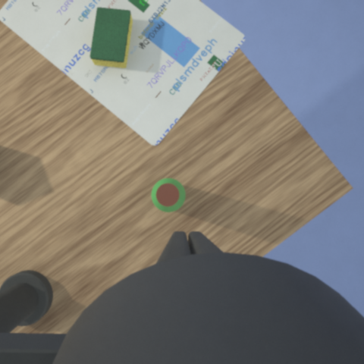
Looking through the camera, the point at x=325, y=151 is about 115 centimetres away.
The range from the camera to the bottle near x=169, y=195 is 35 centimetres.
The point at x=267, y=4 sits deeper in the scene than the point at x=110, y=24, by 70 centimetres.
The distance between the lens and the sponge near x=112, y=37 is 48 centimetres.
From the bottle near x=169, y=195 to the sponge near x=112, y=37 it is 31 centimetres.
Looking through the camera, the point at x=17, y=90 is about 50 centimetres away.
